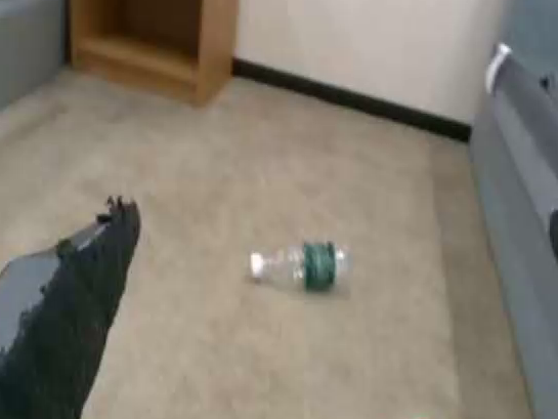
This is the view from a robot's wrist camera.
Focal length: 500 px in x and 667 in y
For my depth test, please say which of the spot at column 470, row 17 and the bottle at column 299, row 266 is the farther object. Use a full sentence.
Seen from the camera, of the spot at column 470, row 17 and the bottle at column 299, row 266 the further one is the spot at column 470, row 17.

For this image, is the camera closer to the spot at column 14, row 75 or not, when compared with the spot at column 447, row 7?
Yes.

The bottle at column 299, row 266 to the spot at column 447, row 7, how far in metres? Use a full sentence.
The straight-line distance between the bottle at column 299, row 266 and the spot at column 447, row 7 is 1.0 m.

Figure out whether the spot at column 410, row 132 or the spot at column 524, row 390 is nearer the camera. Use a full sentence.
From the camera's viewpoint, the closer of the spot at column 524, row 390 and the spot at column 410, row 132 is the spot at column 524, row 390.

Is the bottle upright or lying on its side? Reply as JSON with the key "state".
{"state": "lying on its side"}

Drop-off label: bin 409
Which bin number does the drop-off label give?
Bin 409

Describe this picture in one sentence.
A clear plastic bottle with a green label and white cap lies on a beige carpet-like floor, with a wooden shelf unit against the wall behind it and a dark gripper finger at the left edge.

